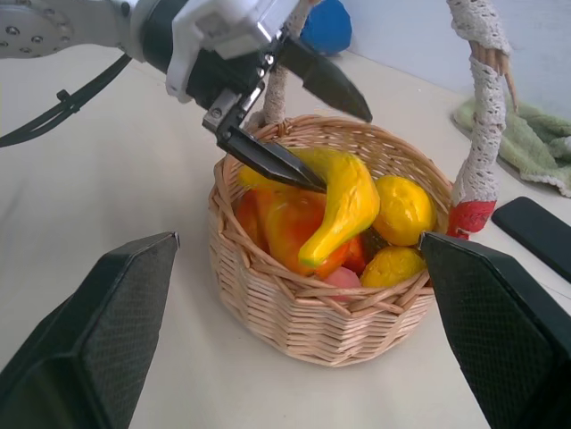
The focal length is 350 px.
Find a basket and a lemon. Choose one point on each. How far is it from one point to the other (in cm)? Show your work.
Basket: pixel (288, 308), depth ≈ 21.5 cm
Lemon: pixel (407, 214), depth ≈ 26.8 cm
Offset in the image plane ≈ 10.9 cm
Depth offset = 26.8 - 21.5 = 5.3 cm
Distance = sqrt(offset in the image plane^2 + depth offset^2) = sqrt(10.9^2 + 5.3^2) = 12.1 cm
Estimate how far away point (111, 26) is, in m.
0.19
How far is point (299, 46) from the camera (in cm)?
20.8
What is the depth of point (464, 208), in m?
0.18
